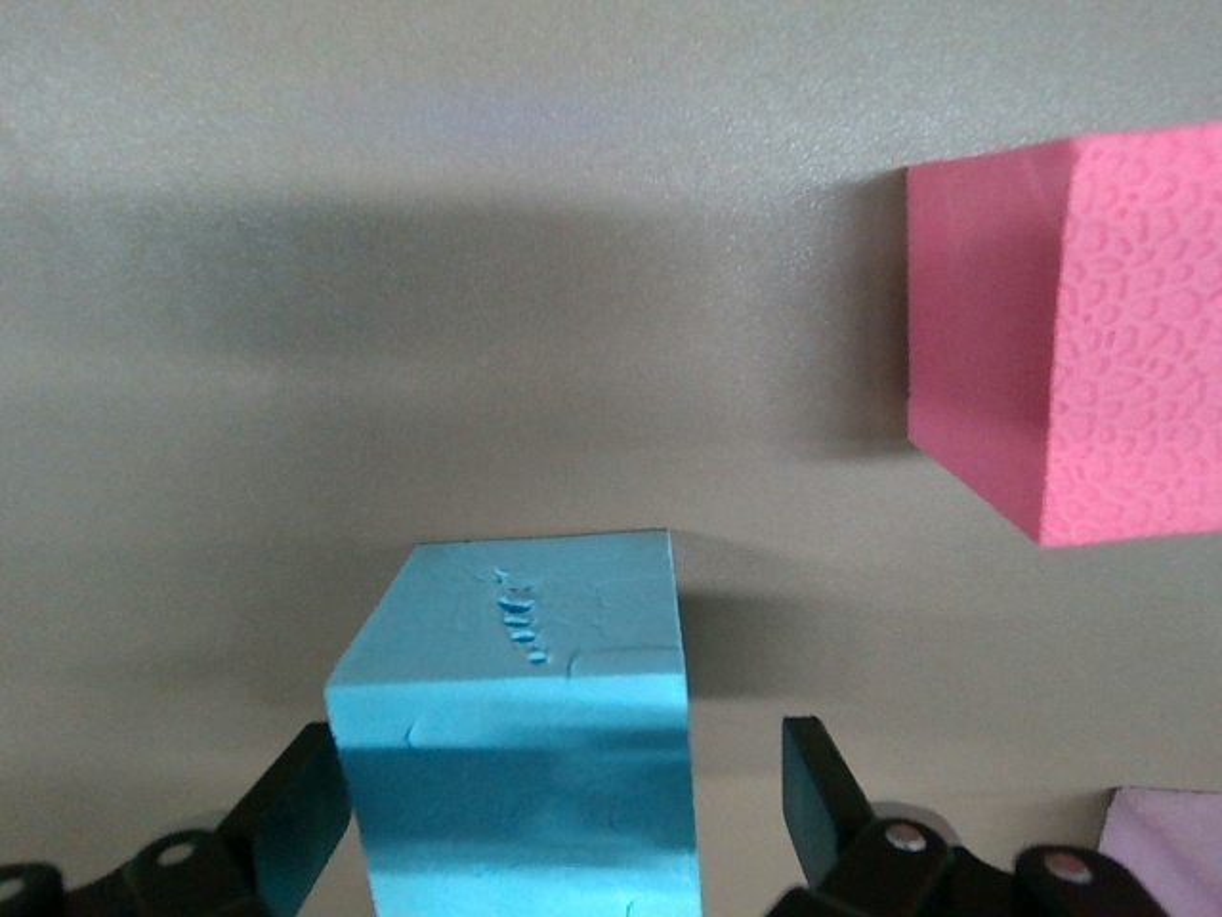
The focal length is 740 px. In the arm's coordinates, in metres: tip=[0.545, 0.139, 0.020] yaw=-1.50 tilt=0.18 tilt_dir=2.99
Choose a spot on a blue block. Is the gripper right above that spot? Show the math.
Blue block: pixel (516, 765)
Going straight down, the gripper lands at: (566, 730)
Error right in the image ~ -0.005 m
Error up in the image ~ 0.020 m (measured parallel to the ground, though from here the point appears below the landing spot)
Image right, in the arm's axes = (cos(yaw), sin(yaw)) = (cos(-1.50), sin(-1.50)) = (0.071, -0.997)
Image up, in the arm's axes = (-sin(yaw), cos(yaw)) = (0.997, 0.071)
Move = error right * image right + error up * image up = -0.005 * (0.071, -0.997) + 0.020 * (0.997, 0.071) = (0.020, 0.006) m
Goal = tip + move = (0.545, 0.139) + (0.020, 0.006) = (0.565, 0.145) m
Distance to move = sqrt(0.020**2 + 0.006**2) = 0.021 m
Lined up (within 0.02 m)? 0.021 >= 0.02, so no
